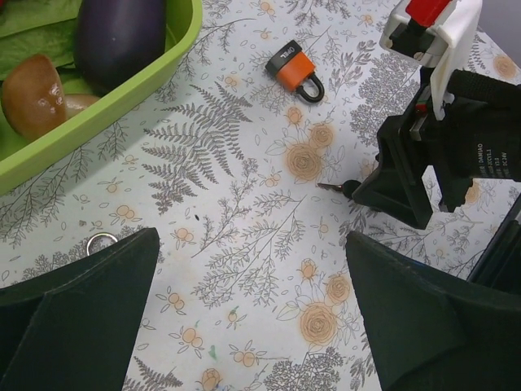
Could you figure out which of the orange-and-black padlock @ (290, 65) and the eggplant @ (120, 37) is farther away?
The orange-and-black padlock
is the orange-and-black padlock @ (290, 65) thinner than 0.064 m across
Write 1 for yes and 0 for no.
1
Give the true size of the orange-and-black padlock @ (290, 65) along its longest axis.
0.072 m
